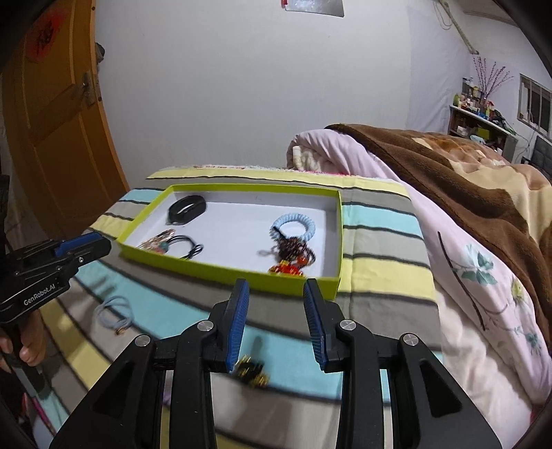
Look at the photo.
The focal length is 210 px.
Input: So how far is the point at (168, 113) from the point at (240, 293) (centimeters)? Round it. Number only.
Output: 131
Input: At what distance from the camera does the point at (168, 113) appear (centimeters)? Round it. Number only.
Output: 100
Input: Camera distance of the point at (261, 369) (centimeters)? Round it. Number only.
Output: 14
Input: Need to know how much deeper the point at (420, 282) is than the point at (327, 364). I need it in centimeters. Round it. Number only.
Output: 12
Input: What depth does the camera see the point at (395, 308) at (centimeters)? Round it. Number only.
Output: 17
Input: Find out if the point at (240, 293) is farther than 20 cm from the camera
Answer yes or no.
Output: no
